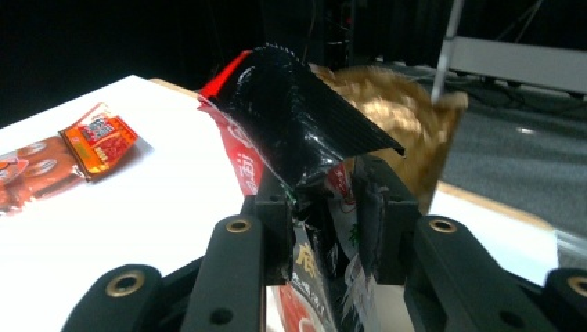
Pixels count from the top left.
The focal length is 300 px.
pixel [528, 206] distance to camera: 109.6 centimeters
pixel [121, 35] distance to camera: 124.4 centimeters
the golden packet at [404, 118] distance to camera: 16.6 centimeters
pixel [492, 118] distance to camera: 153.1 centimeters
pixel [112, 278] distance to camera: 5.7 centimeters
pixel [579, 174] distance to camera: 119.1 centimeters
